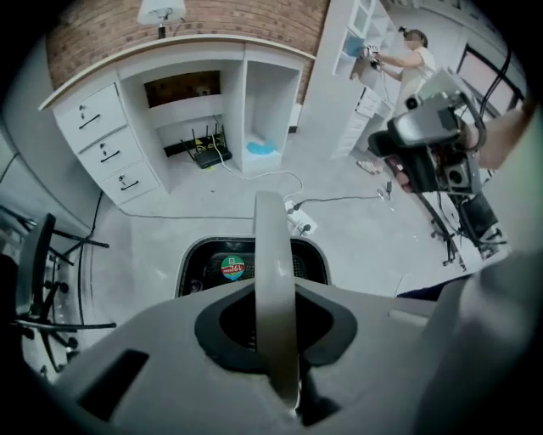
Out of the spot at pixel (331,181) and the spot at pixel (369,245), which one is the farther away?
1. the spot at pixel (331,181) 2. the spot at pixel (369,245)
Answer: 1
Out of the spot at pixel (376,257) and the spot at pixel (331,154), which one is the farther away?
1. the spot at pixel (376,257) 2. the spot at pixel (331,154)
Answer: 2
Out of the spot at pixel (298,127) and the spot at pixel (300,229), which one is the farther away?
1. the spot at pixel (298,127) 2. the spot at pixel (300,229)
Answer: 1
